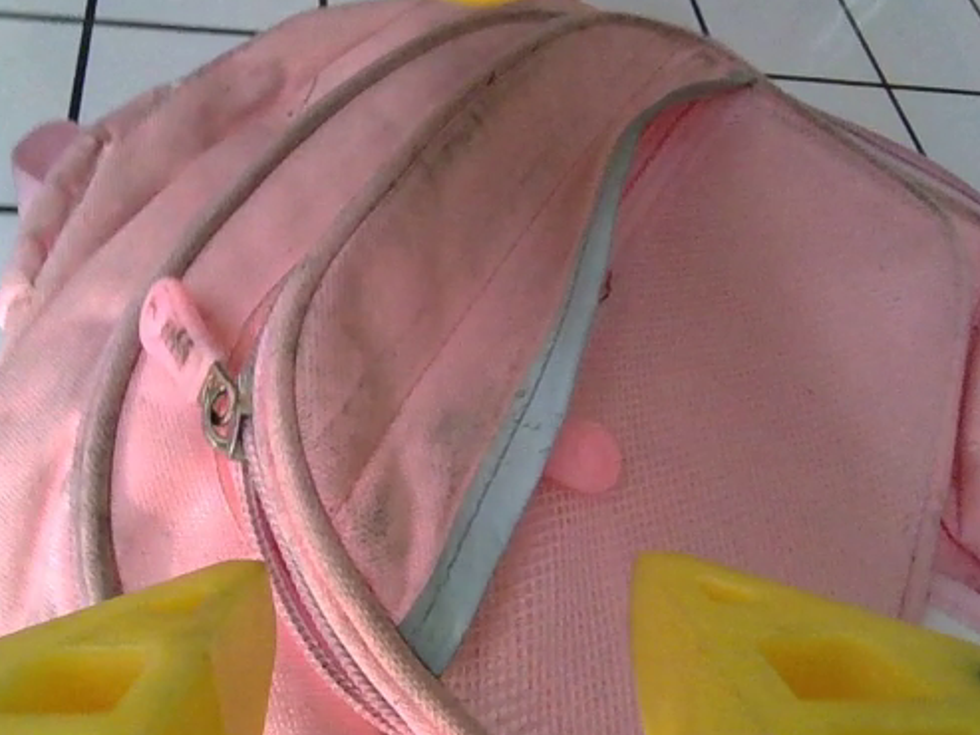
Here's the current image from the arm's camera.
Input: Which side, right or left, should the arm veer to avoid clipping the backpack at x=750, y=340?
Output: Left
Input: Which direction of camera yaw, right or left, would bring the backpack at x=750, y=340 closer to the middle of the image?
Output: Right
